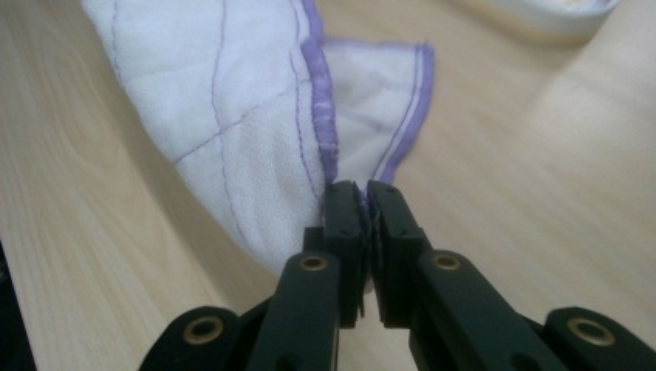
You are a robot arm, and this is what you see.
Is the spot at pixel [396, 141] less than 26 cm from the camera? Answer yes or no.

yes

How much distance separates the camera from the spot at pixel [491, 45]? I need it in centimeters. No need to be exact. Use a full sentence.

Relative to the camera, the spot at pixel [491, 45] sits at a depth of 24 cm.

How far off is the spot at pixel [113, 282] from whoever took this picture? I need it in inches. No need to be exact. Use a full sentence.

The spot at pixel [113, 282] appears at a camera distance of 6 in.

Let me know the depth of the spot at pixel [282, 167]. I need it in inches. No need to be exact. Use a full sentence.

The spot at pixel [282, 167] appears at a camera distance of 4 in.

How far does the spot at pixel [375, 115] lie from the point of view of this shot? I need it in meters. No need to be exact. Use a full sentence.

Seen from the camera, the spot at pixel [375, 115] lies at a depth of 0.20 m.

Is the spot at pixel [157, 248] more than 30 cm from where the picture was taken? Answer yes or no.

no

